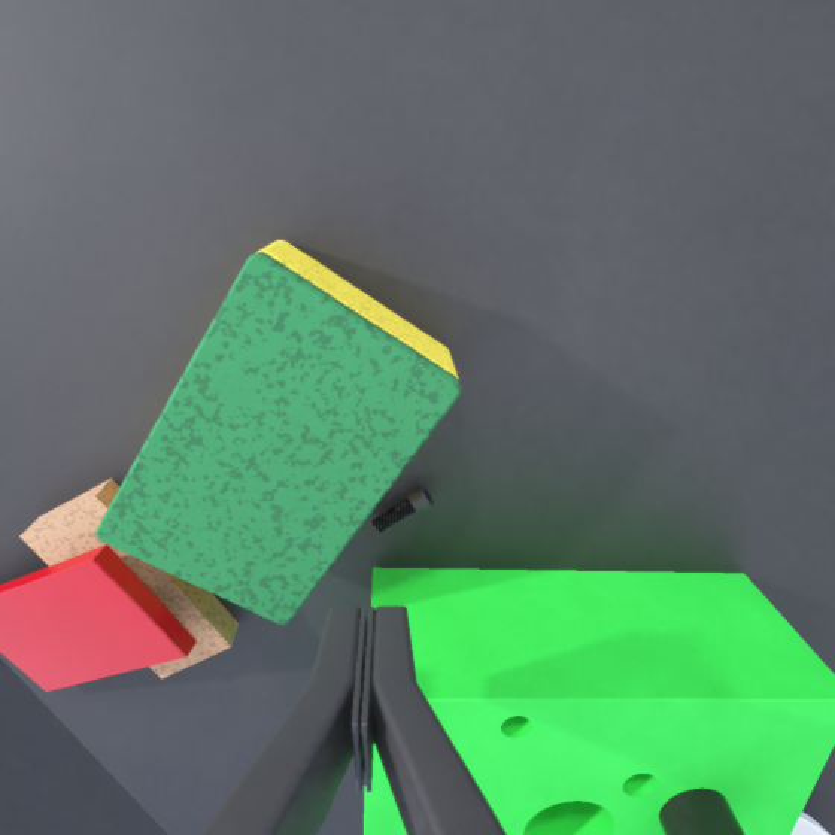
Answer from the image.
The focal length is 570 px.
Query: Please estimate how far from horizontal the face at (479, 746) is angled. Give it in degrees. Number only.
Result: 0
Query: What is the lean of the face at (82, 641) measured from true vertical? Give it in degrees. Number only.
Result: 75
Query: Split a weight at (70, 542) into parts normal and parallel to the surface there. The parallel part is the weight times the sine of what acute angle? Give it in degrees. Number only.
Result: 0
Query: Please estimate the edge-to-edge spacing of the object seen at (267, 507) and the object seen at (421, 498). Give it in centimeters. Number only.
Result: 1.2
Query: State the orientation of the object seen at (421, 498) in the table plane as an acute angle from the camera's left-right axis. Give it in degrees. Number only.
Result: 34
